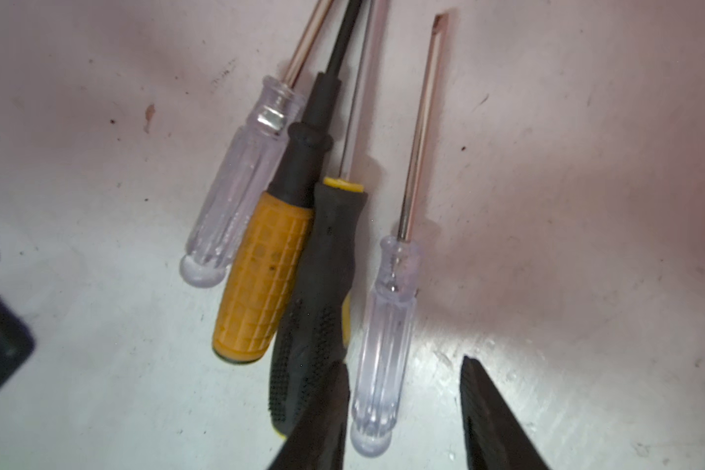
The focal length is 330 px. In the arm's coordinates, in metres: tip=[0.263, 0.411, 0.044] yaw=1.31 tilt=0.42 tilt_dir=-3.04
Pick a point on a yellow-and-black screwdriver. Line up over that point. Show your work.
Yellow-and-black screwdriver: pixel (259, 286)
Spot straight below the gripper: (408, 326)
Gap right in the picture: about -0.047 m
Gap up in the picture: about 0.020 m
Picture right, in the arm's axes = (cos(yaw), sin(yaw)) = (cos(1.31), sin(1.31)) = (0.258, 0.966)
Picture up, in the arm's axes = (-sin(yaw), cos(yaw)) = (-0.966, 0.258)
Move = gap right * picture right + gap up * picture up = -0.047 * (0.258, 0.966) + 0.020 * (-0.966, 0.258) = (-0.031, -0.040) m
Goal = tip + move = (0.263, 0.411) + (-0.031, -0.040) = (0.232, 0.371) m
Distance to move = sqrt((-0.031)^2 + (-0.040)^2) = 0.051 m
Lined up before moving (within 0.02 m)? 0.051 >= 0.02, so no
